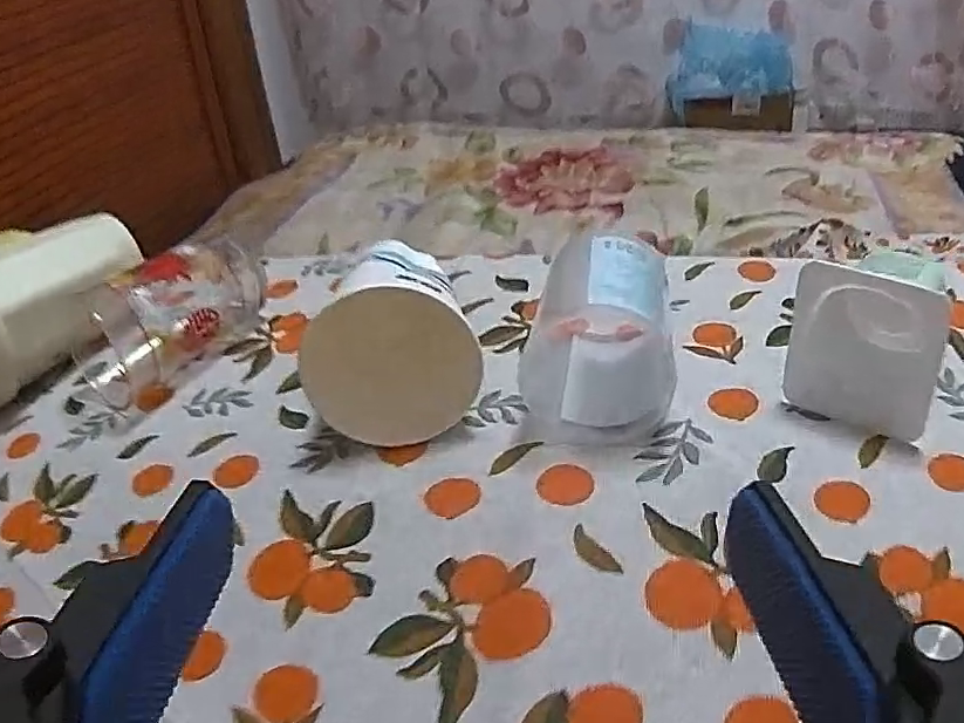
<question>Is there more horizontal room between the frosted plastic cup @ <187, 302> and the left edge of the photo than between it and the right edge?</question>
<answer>No</answer>
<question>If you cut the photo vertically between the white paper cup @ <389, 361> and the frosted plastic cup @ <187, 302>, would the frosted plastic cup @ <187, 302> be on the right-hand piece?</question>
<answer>No</answer>
